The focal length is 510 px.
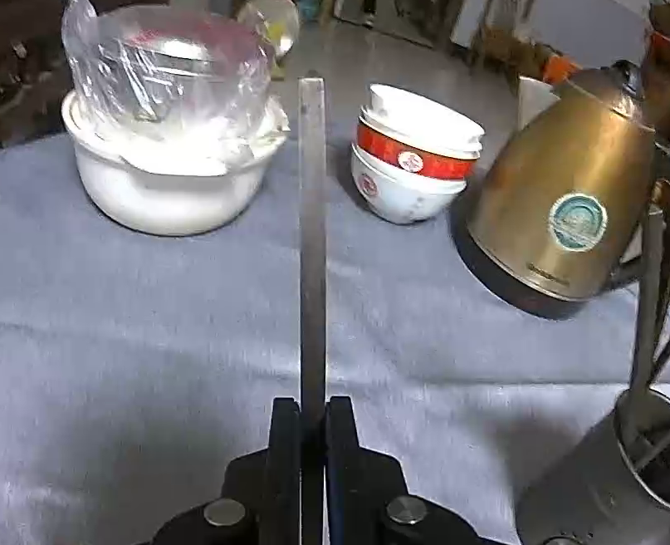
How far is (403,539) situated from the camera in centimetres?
6.9

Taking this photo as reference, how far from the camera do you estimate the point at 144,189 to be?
333 millimetres

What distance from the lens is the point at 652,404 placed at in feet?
0.798

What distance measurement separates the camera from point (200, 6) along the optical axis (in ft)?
6.908

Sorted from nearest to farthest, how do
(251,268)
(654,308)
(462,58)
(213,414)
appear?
(654,308) < (213,414) < (251,268) < (462,58)

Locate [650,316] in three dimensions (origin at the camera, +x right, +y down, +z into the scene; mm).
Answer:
(124, 16, 172)

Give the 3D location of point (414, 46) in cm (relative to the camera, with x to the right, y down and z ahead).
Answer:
(72.0, -198.0, 413.6)

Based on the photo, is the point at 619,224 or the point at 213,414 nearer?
the point at 213,414

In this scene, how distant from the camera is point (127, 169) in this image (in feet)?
1.053

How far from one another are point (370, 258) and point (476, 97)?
3277 millimetres

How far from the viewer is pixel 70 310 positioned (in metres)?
0.298

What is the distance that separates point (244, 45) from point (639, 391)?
0.315 metres

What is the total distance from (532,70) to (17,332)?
14.446 ft

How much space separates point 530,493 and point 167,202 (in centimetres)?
30.8

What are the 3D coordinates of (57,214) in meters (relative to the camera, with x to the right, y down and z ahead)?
(-0.219, -0.047, 0.361)

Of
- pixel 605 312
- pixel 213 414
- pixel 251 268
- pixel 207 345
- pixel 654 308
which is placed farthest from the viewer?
pixel 605 312

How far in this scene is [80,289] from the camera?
313mm

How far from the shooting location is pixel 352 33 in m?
3.805

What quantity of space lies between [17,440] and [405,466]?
0.720ft

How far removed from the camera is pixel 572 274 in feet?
1.342

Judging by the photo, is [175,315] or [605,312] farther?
[605,312]

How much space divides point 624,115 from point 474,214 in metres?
0.167

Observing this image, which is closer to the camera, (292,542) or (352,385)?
(292,542)
